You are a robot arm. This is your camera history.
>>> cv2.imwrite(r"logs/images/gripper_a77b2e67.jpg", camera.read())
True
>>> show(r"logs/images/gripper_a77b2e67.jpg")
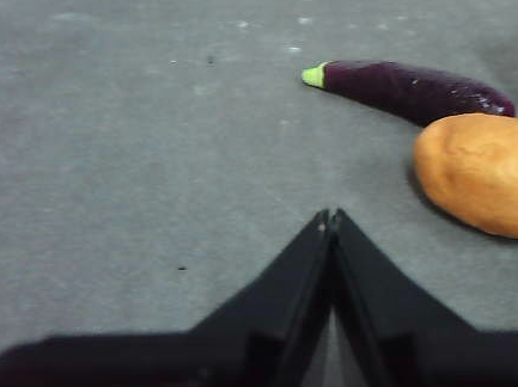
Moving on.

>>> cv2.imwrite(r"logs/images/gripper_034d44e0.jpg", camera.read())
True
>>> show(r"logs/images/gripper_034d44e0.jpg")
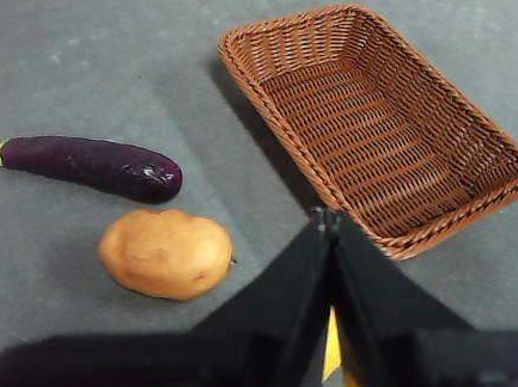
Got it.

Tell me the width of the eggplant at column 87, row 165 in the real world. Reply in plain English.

That'd be about 3.9 cm.

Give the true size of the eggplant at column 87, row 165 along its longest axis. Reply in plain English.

It measures roughly 15.2 cm.

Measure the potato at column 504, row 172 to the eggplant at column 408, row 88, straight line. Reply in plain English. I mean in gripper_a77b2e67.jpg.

Estimated: 13.0 cm.

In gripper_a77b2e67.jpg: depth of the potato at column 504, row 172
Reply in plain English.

Estimated at 27.0 cm.

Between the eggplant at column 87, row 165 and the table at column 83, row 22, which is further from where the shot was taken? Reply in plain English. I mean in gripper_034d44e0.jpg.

It's the table.

